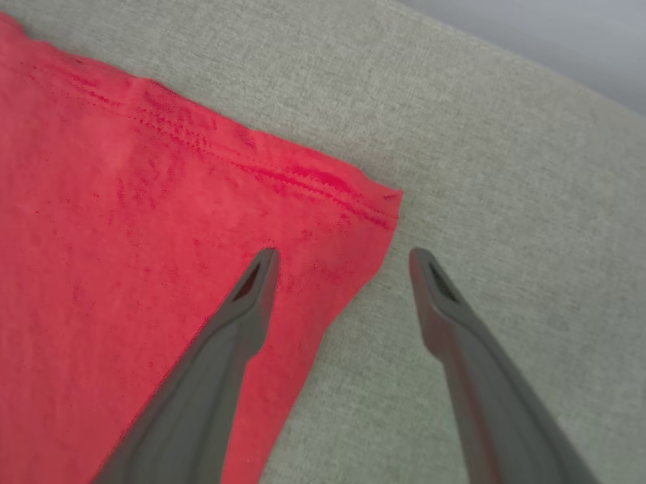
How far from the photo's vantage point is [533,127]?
15.3 centimetres

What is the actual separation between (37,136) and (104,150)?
0.034 meters

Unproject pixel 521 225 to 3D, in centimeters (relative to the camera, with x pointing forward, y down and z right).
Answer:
(14.5, -0.8, 9.1)

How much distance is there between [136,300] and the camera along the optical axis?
14.7 cm

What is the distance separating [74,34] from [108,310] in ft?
0.443

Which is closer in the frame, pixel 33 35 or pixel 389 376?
pixel 389 376

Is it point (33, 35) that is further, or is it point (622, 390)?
point (33, 35)

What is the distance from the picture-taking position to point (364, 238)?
0.479 feet

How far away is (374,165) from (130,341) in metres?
0.133

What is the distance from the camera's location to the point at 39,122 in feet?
0.502

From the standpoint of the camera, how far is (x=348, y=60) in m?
0.157

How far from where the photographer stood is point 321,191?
0.148 m

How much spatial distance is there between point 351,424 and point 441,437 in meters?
0.040

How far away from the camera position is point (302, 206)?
148 mm

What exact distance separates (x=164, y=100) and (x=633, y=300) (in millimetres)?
236

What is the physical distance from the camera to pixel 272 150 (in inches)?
5.85

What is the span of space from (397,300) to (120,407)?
12.7cm

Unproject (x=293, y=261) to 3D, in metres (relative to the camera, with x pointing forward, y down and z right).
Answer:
(0.145, 0.008, -0.013)

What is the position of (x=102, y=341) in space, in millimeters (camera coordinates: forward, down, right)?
(144, 43, -95)

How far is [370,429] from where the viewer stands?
0.457 feet
